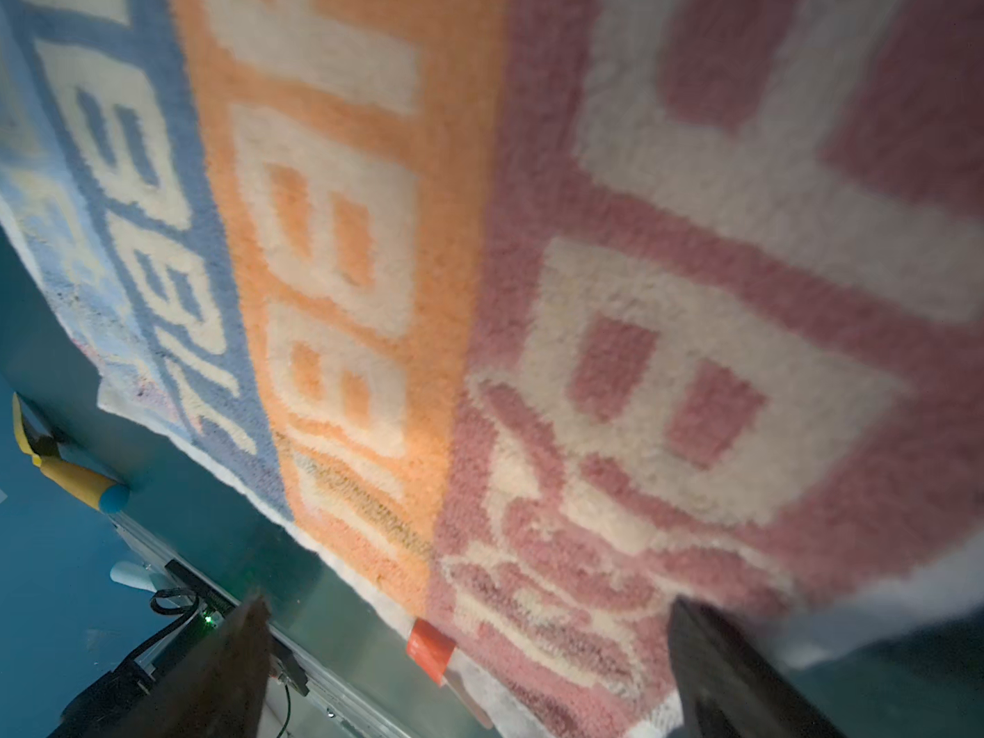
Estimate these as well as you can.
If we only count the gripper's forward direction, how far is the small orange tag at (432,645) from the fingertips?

4.3 centimetres

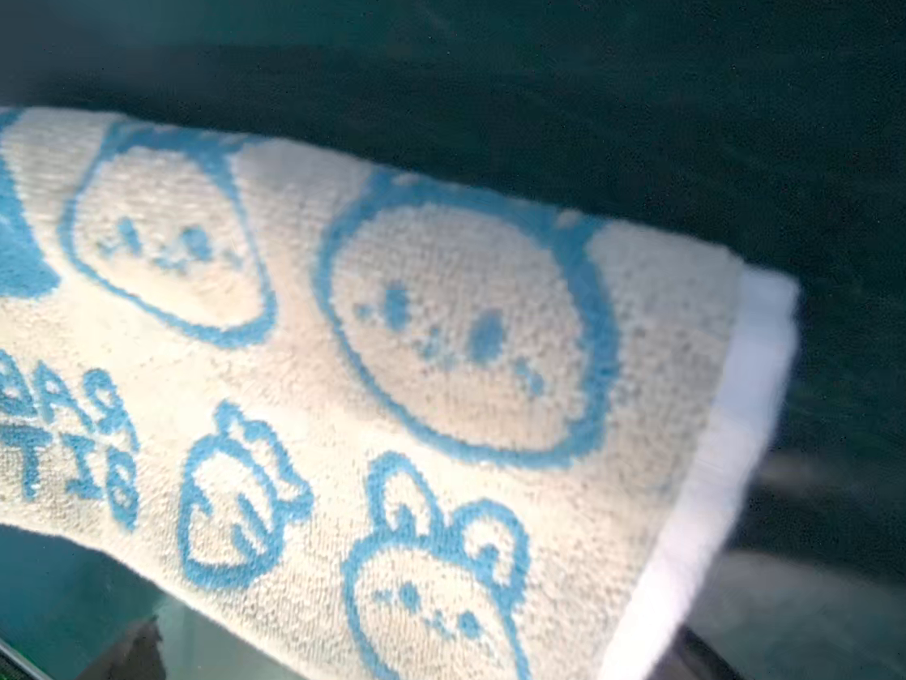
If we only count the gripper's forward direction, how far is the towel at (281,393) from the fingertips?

3.7 centimetres

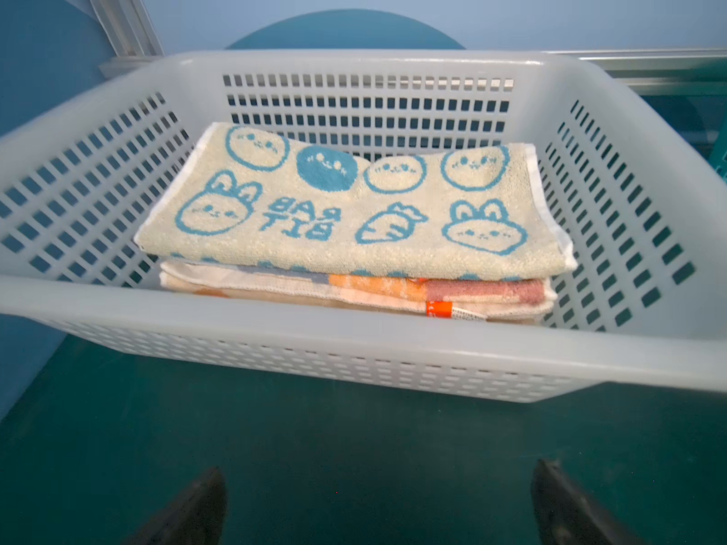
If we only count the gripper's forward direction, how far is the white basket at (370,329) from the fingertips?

2.3 centimetres

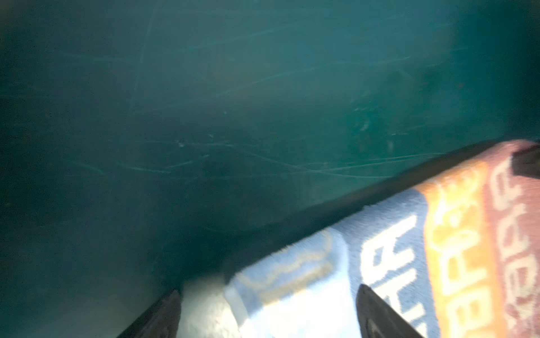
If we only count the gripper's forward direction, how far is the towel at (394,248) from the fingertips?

2.4 centimetres

